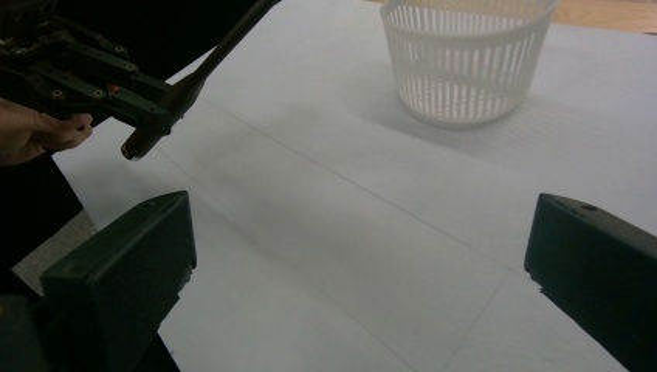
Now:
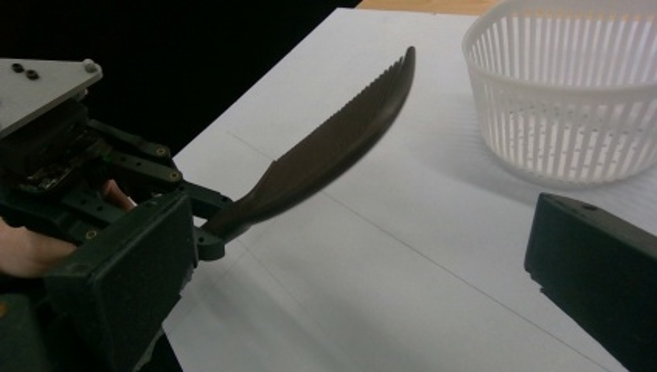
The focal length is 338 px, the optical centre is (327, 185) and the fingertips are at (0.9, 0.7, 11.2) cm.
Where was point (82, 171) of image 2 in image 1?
[49, 50]
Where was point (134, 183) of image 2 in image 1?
[92, 74]
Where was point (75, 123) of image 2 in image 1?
[47, 3]
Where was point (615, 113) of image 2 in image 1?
[494, 65]
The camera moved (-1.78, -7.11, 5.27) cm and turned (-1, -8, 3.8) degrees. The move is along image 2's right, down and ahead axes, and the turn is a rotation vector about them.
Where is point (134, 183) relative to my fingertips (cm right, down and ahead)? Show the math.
Same point in image 1: (92, 74)
Lens distortion: small
Without the rotation = (92, 74) rotated by (1, 8, -3.8) degrees = (149, 90)
Parallax in y = 90 − 183 = -93 px
Pixels from centre = 90 − 185 = -95 px
Depth = (focal length × move down − pixels from centre × move ahead) ÷ parallax = (338 × (-7.11) − (-95) × 5.27) ÷ (-93) = (-2403.18 − (-500.65)) ÷ (-93) = -1902.53 ÷ (-93) = 20.5 cm
Right of the camera ≈ -11.9 cm
Down from the camera ≈ -0.1 cm
Offset = (right, down, depth) − fingertips = (-11.9, -0.1, 20.5) − (0.9, 0.7, 11.2) = (-12.8, -0.8, 9.3) cm
If I closed now, would that point be between the fingertips? no
